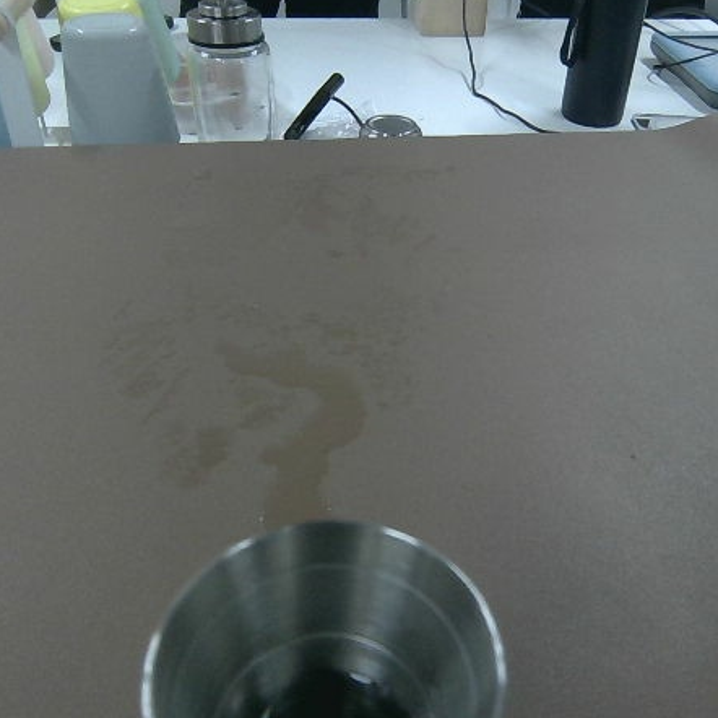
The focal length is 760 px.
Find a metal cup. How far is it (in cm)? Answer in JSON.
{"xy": [328, 635], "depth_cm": 20.3}
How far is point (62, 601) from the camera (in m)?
0.24
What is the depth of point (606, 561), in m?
0.26
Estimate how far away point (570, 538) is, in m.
0.27
